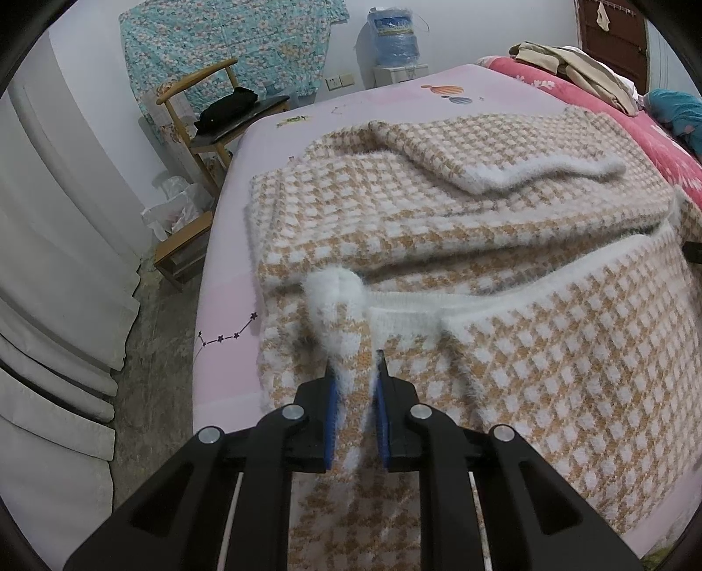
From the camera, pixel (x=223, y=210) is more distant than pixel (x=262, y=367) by 14.3 centimetres.
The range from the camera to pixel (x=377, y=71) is 121.1 centimetres.
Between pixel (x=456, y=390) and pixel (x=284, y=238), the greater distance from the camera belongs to pixel (x=284, y=238).
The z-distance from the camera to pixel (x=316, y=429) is 7.1 centimetres.
